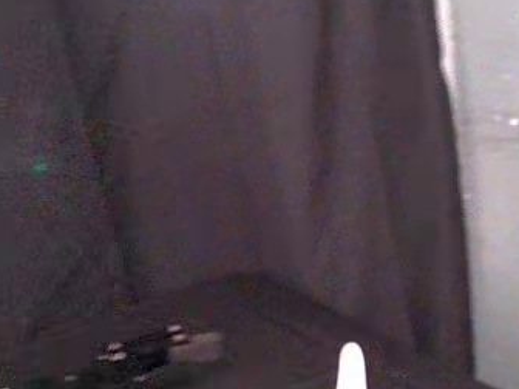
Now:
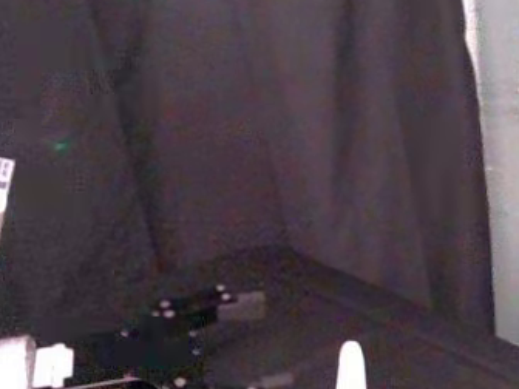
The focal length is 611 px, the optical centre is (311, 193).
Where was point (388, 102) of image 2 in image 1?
[365, 129]
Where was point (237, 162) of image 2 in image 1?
[212, 189]
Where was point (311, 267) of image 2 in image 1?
[284, 296]
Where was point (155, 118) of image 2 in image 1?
[128, 144]
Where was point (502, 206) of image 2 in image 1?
[480, 233]
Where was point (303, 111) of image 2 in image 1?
[279, 138]
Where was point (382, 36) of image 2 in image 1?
[358, 63]
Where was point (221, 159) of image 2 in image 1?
[196, 186]
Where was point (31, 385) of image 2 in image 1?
out of view
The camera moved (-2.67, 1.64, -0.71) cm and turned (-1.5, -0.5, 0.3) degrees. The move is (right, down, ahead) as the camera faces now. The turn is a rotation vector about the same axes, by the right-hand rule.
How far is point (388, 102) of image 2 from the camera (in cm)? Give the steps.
In image 1: (365, 129)
Lens distortion: small
With the camera's turn undone = (365, 129) rotated by (1.5, 0.5, -0.3) degrees = (370, 112)
Disparity in x = 370 − 388 = -18 px
Pixels from centre = 370 − 311 = 59 px
Depth = (focal length × move right − pixels from centre × move ahead) ÷ disparity = (611 × (-2.67) − 59 × (-0.71)) ÷ (-18) = (-1631.37 − (-41.89)) ÷ (-18) = -1589.48 ÷ (-18) = 88.3 cm
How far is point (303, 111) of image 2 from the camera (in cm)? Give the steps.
In image 1: (279, 138)
Lens distortion: small
With the camera's turn undone = (279, 138) rotated by (1.5, 0.5, -0.3) degrees = (284, 122)
Disparity in x = 284 − 303 = -19 px
Pixels from centre = 284 − 311 = -27 px
Depth = (focal length × move right − pixels from centre × move ahead) ÷ disparity = (611 × (-2.67) − (-27) × (-0.71)) ÷ (-19) = (-1631.37 − 19.17) ÷ (-19) = -1650.54 ÷ (-19) = 86.9 cm
